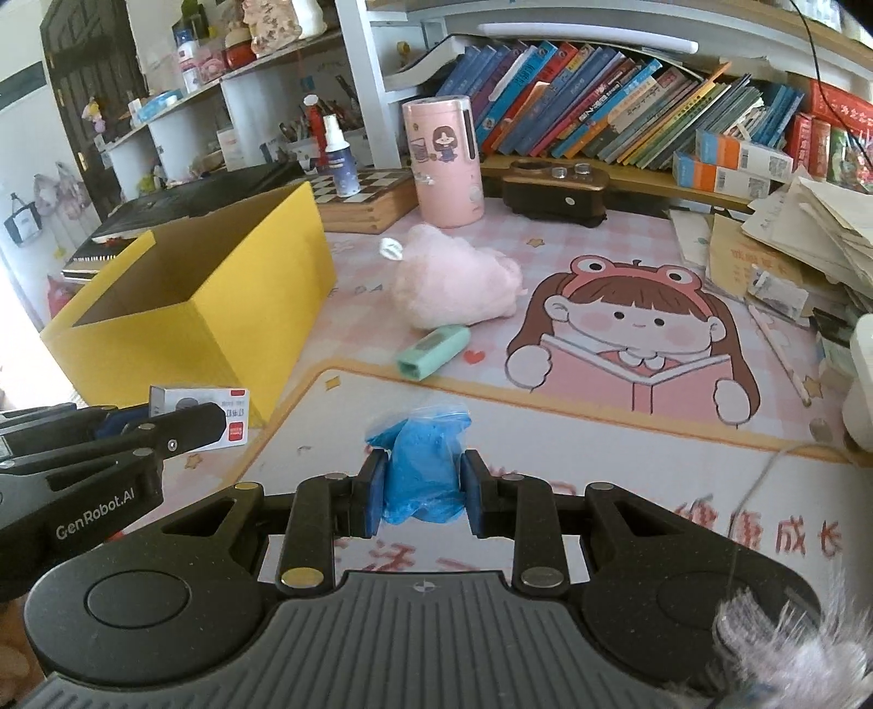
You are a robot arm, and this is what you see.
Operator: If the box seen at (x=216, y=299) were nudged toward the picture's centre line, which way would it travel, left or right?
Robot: right
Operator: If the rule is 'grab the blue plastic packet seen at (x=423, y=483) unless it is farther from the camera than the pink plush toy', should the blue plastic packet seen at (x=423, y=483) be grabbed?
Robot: yes
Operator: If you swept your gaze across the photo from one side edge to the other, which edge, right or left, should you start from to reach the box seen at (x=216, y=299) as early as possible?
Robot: left
